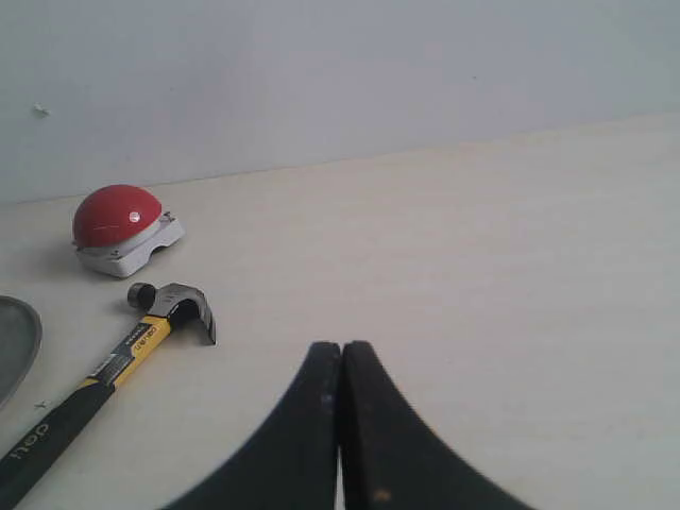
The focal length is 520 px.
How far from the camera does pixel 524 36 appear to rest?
59.4cm

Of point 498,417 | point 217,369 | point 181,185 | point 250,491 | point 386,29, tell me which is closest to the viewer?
point 250,491

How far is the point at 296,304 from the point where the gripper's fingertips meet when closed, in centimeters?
32.9

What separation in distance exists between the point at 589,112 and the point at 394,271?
357 millimetres

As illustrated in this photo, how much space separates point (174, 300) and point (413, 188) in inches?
11.36

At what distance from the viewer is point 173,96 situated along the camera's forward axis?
662mm

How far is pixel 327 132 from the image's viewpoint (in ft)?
2.212

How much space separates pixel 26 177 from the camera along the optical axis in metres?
0.743

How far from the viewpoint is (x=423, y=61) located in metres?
0.617

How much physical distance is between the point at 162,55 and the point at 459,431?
1.782 feet

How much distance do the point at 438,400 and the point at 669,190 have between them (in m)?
0.331

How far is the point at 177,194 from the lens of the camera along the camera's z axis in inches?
27.14

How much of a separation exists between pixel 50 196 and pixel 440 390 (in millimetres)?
652

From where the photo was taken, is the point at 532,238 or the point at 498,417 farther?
the point at 532,238

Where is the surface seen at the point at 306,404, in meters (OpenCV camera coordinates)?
(-0.005, 0.028, 0.088)

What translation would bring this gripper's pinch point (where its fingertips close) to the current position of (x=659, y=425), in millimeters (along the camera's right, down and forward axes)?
(179, 73, 176)

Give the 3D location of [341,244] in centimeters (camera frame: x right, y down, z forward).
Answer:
(0.3, 1.0, 51.5)

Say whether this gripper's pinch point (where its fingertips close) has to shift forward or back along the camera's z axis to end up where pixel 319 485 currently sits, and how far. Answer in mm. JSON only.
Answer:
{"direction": "back", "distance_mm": 54}

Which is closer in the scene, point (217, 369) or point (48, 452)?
point (48, 452)

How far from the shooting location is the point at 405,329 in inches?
15.60

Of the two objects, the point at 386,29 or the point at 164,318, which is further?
the point at 386,29

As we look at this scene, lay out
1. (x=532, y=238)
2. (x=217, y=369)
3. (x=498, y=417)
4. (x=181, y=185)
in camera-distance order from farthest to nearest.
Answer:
(x=181, y=185), (x=532, y=238), (x=217, y=369), (x=498, y=417)

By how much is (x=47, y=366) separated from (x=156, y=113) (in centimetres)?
35.9

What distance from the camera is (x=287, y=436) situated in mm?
78

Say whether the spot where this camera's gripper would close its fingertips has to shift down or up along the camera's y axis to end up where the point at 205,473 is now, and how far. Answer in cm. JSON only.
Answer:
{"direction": "down", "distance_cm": 11.1}

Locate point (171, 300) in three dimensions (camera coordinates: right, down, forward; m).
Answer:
(-0.141, 0.055, 0.444)

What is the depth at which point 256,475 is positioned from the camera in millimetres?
68
